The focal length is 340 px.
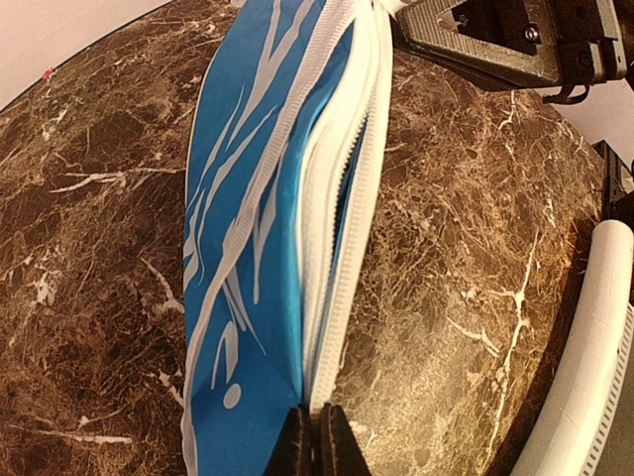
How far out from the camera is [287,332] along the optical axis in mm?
93

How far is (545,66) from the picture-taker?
0.114m

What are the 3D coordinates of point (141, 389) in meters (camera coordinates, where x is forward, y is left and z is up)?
(0.216, 0.125, -0.112)

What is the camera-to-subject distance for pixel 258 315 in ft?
0.354

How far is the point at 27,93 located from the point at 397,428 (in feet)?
1.752

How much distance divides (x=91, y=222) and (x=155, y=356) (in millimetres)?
129

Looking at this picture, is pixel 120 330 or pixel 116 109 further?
pixel 116 109

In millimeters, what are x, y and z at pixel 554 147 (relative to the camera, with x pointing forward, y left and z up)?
(423, -385, 144)

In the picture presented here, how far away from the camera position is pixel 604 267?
0.956 ft

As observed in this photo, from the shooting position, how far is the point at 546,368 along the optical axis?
281 mm

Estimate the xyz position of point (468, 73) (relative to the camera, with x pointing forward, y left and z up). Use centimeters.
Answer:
(13.5, -7.5, 7.8)

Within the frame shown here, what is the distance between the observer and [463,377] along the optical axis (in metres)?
0.265

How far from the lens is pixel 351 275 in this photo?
0.304 ft

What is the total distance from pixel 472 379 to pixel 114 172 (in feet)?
1.238

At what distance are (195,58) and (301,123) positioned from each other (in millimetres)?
336

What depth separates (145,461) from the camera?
19.5cm

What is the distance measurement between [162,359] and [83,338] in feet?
0.227

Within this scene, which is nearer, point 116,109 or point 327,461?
point 327,461

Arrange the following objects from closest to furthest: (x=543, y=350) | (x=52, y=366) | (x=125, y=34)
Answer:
(x=52, y=366)
(x=543, y=350)
(x=125, y=34)

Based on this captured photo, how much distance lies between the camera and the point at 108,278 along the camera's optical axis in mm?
241

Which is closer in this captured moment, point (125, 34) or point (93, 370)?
point (93, 370)

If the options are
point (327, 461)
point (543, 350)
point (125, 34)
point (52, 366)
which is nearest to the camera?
point (327, 461)

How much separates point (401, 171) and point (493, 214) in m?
0.119
